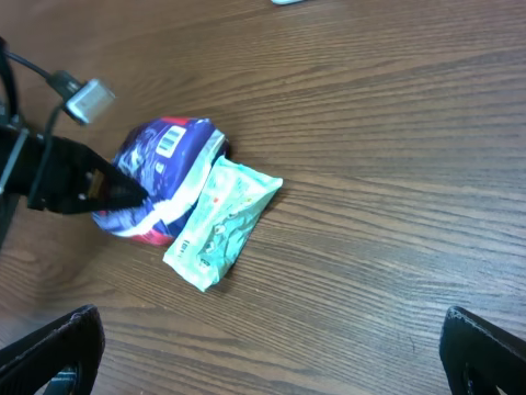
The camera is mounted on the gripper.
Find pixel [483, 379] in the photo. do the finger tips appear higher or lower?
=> In the photo, the finger tips appear higher than pixel [483, 379].
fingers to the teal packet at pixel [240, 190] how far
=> About 9.5 in straight-line.
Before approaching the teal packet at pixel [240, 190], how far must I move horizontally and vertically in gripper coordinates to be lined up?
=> Move 1.1 in to the left and 2.4 in down.
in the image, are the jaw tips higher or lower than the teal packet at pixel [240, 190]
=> In the image, the jaw tips appear lower than the teal packet at pixel [240, 190].
